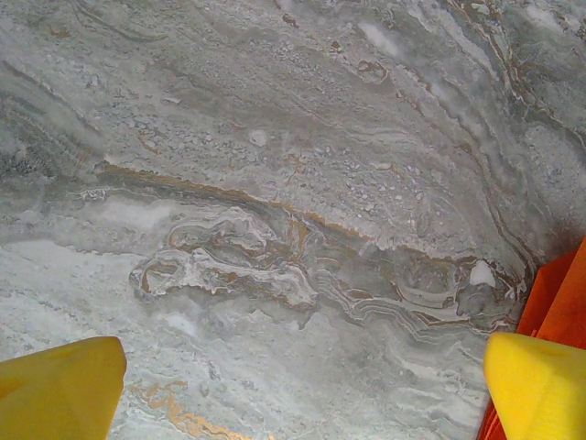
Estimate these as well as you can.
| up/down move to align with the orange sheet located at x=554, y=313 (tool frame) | Down: 9.1 cm. |
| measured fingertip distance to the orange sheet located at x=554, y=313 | 23.2 cm. |
